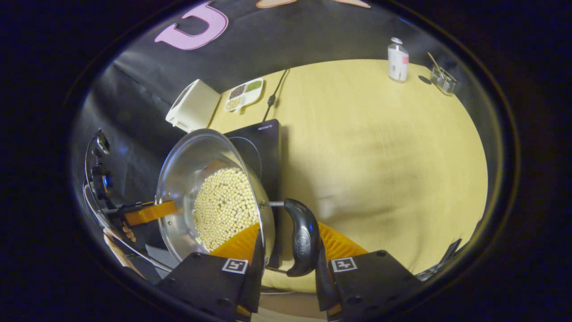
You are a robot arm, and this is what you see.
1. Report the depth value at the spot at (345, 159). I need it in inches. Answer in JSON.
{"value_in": 7.2}
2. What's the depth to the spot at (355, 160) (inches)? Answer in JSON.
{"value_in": 6.9}
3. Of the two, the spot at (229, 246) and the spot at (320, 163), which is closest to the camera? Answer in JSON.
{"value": "spot at (229, 246)"}
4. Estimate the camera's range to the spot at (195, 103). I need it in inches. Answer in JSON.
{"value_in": 12.8}
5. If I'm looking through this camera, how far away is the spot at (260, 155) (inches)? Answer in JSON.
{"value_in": 8.3}
